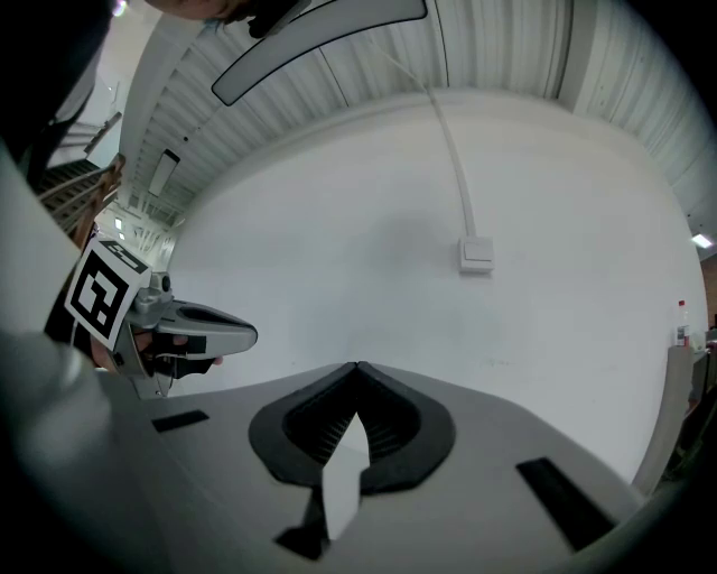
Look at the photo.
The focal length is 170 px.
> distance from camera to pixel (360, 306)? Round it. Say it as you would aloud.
Nineteen inches
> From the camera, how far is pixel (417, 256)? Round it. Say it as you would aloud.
Eighteen inches
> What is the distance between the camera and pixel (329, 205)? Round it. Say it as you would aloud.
Twenty-four inches
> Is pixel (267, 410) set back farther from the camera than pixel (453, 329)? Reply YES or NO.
NO
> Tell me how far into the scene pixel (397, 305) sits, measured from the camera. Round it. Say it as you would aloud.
Seventeen inches
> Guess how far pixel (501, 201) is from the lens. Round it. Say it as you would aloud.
Sixteen inches
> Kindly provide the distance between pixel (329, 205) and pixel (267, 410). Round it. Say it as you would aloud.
Twenty-six inches
